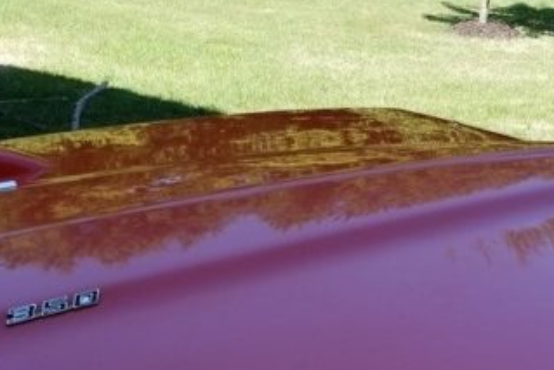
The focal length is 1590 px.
longest side of the chrome badge on hood: 0.3 ft
depth at the chrome badge on hood: 5.6 ft
